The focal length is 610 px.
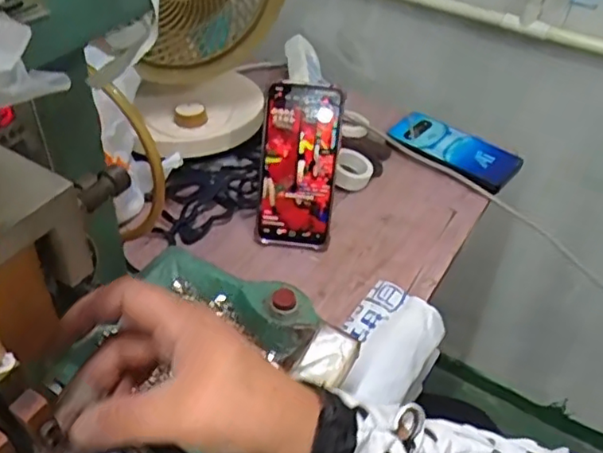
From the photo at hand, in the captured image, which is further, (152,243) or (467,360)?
(467,360)

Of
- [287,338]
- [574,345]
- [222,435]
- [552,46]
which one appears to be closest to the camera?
[222,435]

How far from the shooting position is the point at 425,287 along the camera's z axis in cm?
62.5

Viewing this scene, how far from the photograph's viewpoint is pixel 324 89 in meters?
0.60

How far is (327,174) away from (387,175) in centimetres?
16.1

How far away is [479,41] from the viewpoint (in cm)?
97.0

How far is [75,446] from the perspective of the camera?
0.857 feet

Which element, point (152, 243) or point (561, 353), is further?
point (561, 353)

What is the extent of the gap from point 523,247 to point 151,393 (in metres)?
0.90

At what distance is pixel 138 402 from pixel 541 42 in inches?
33.52

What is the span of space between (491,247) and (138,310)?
2.967ft

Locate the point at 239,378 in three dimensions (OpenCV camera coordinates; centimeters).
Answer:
(-2.7, 6.7, 26.3)

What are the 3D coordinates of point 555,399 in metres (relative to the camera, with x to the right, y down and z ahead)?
(0.551, 0.375, 1.327)

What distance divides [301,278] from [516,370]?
0.87m

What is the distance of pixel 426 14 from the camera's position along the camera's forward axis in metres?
1.00

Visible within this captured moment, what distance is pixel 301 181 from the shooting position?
2.055 feet

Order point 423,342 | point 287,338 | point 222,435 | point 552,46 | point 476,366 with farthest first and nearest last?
1. point 476,366
2. point 552,46
3. point 423,342
4. point 287,338
5. point 222,435

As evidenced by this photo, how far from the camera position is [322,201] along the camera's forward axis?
0.63 metres

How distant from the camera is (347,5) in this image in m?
1.05

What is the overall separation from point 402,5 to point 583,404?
905 mm

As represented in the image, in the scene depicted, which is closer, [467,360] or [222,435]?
[222,435]

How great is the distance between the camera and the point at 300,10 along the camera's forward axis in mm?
1100

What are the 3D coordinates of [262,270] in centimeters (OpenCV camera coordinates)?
(-4.0, 4.6, 62.7)
